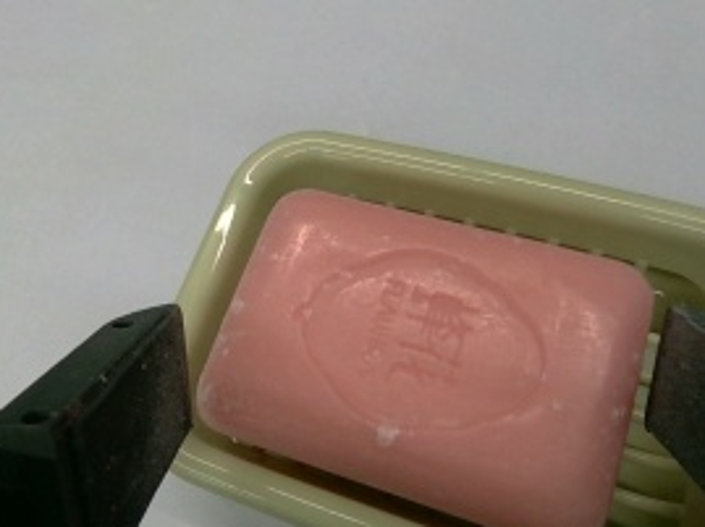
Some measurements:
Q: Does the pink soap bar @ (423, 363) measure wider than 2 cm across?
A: Yes
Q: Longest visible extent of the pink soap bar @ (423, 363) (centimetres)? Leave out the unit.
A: 7.5
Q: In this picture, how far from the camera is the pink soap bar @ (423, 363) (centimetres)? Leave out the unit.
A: 10.1
